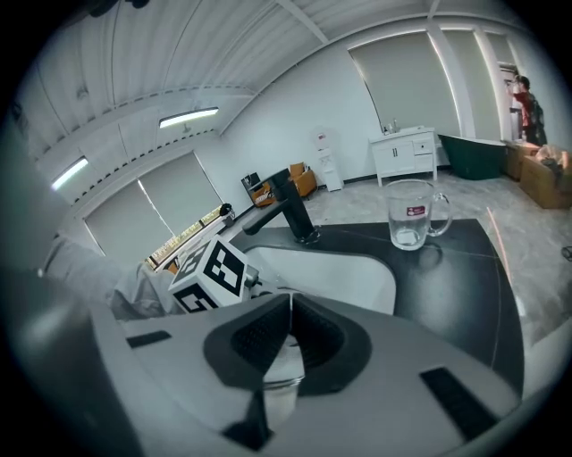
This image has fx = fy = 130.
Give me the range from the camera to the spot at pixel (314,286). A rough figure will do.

35 cm

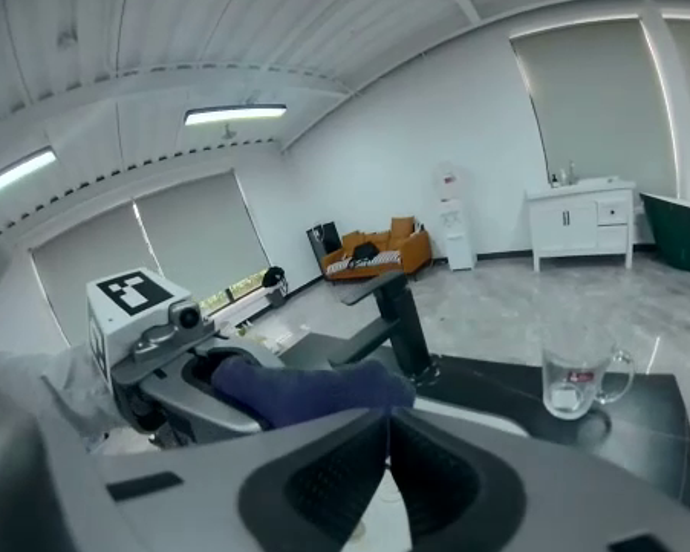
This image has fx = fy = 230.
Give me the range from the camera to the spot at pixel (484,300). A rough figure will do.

181 cm

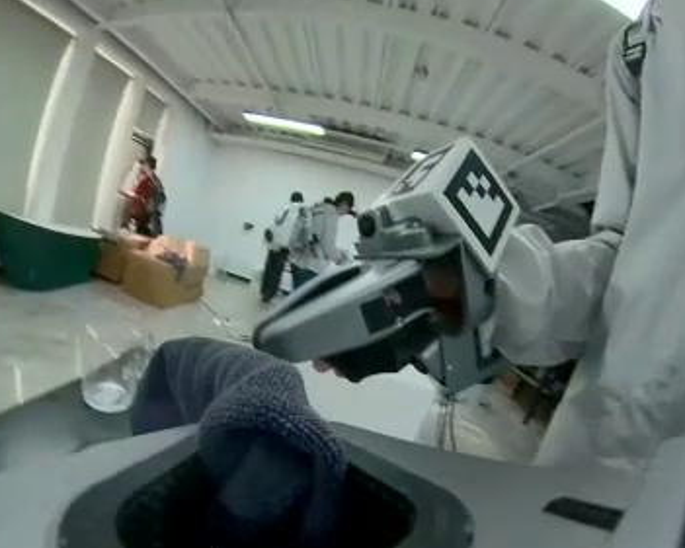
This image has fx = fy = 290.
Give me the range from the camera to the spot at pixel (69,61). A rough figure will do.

168 cm

